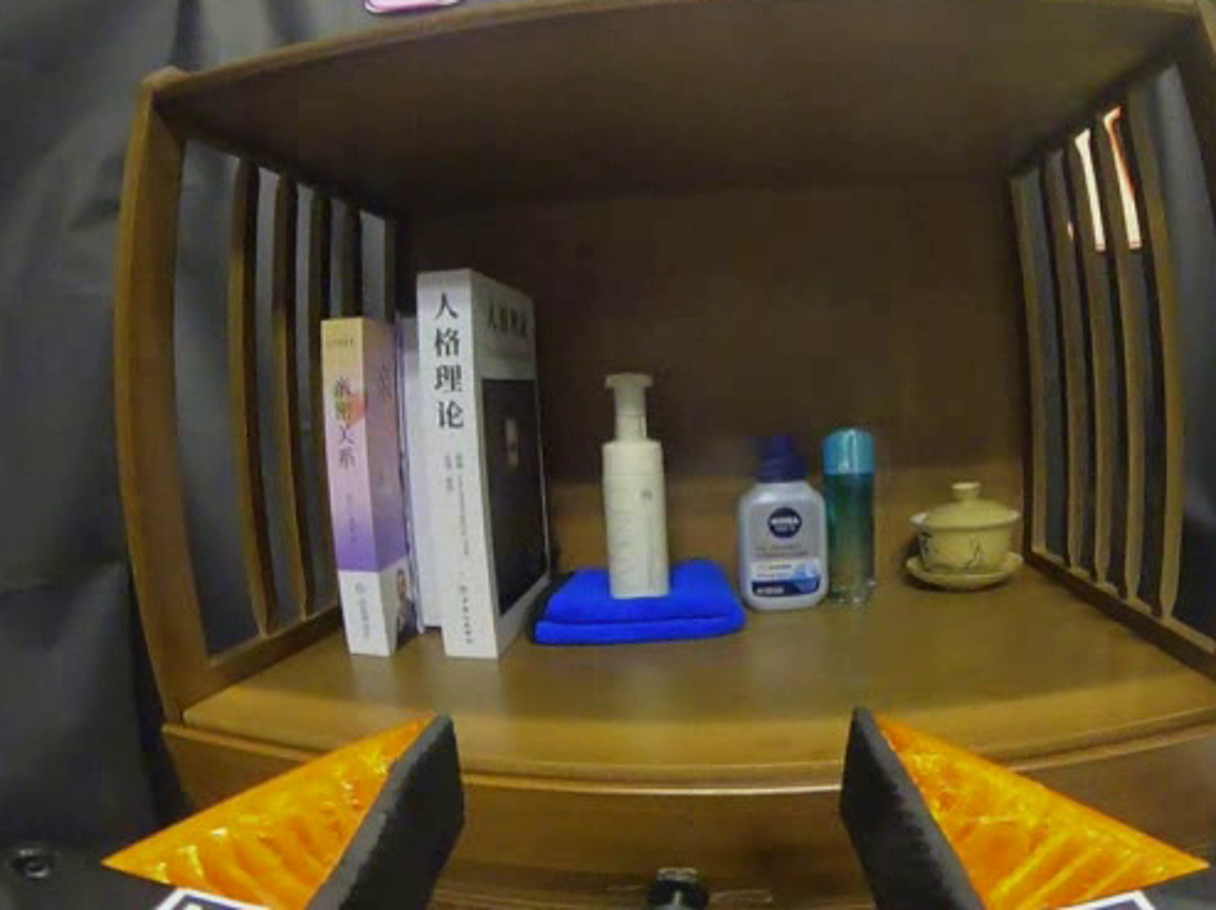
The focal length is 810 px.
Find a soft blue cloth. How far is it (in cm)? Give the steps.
Pixel: (691, 607)
Opposite edges: (546, 609), (736, 596)
Apparent span = √((736 - 546)² + (609 - 596)²) = 190 px
Physical span ≈ 12.4 cm
Distance from the camera = focal length × physical span / apparent span = 810 × 12.4 / 190 = 52.9 cm
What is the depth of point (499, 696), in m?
0.41
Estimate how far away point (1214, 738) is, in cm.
28.1
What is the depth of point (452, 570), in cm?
47.0
